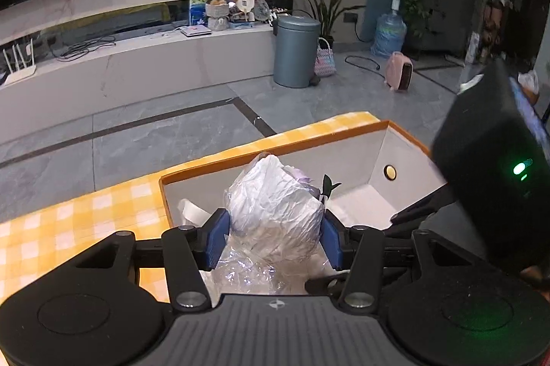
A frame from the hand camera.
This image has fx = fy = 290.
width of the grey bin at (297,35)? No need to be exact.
~23 centimetres.
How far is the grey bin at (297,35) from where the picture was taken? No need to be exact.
~145 centimetres.
